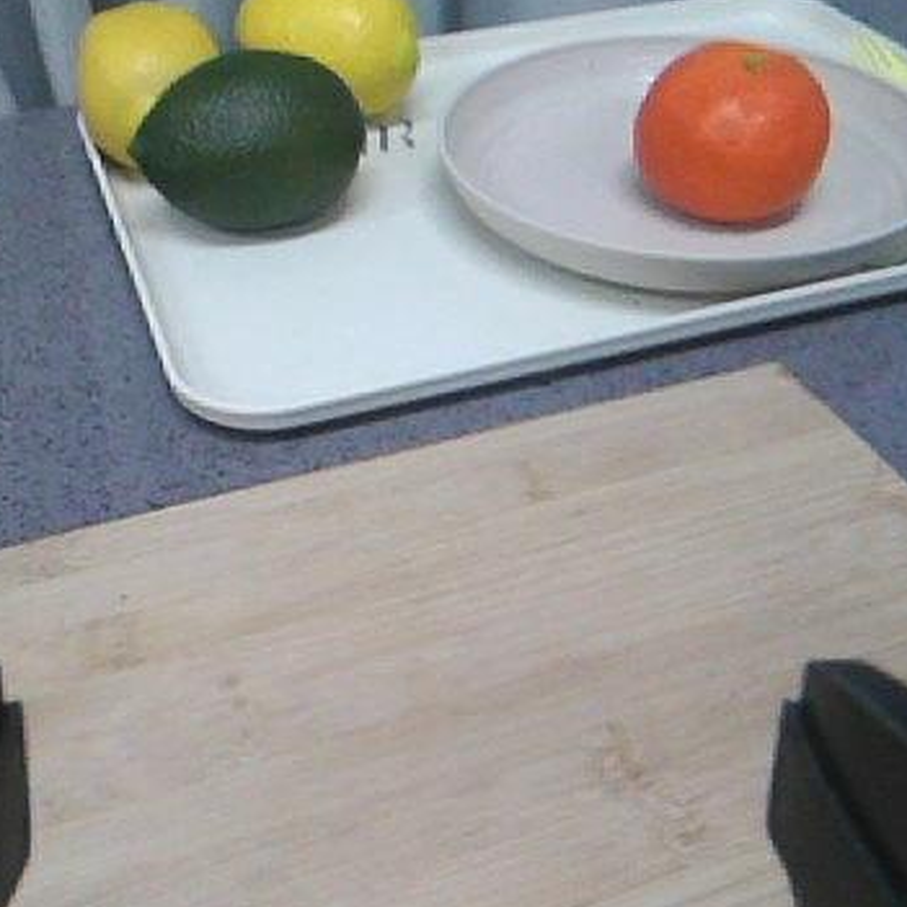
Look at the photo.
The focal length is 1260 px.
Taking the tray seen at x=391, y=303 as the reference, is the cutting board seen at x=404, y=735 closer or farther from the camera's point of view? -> closer
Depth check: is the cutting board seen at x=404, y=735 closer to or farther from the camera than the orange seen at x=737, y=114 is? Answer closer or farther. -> closer
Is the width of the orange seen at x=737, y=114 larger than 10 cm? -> no
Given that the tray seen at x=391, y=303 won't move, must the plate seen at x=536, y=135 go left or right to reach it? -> left
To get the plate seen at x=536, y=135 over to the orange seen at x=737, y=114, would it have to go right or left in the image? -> right
